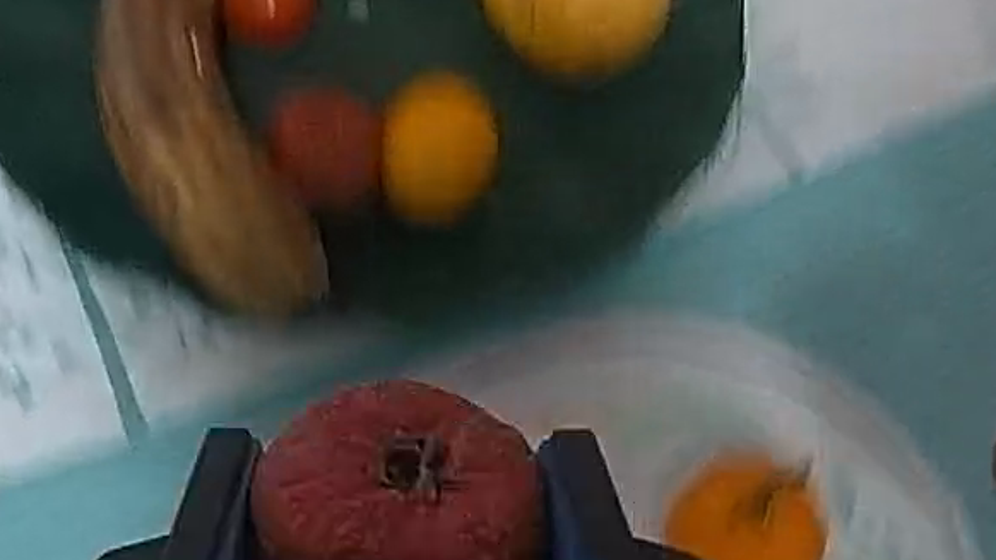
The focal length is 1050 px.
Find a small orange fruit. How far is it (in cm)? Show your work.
Position in the image: (437, 148)
Endpoints: (439, 74), (439, 225)
Apparent size = 225 - 74 = 151 px
Physical size ≈ 4.1 cm
Distance = focal length × physical size / apparent size = 1050 × 4.1 / 151 = 28.5 cm
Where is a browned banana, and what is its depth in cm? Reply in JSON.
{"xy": [202, 136], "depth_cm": 25.6}
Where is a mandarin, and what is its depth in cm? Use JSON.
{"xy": [745, 533], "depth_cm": 22.4}
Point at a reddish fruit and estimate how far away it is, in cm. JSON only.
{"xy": [326, 144], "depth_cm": 27.2}
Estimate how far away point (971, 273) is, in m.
0.293
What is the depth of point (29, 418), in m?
0.267
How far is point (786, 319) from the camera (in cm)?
28.5
